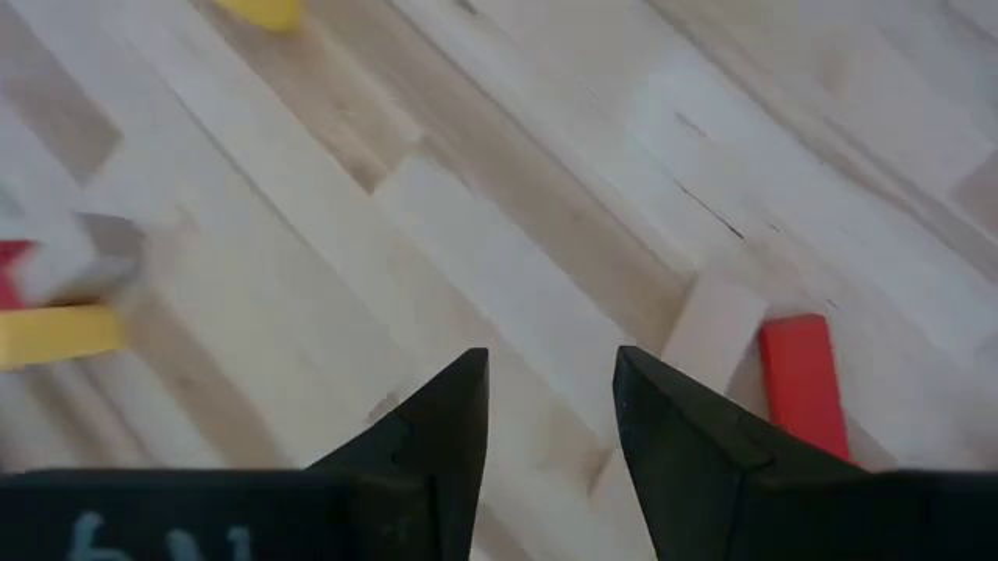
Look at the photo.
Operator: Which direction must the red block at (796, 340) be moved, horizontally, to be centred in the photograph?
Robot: left
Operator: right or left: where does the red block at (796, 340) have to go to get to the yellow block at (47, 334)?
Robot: left
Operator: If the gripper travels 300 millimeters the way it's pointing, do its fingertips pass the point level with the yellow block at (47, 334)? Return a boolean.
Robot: true
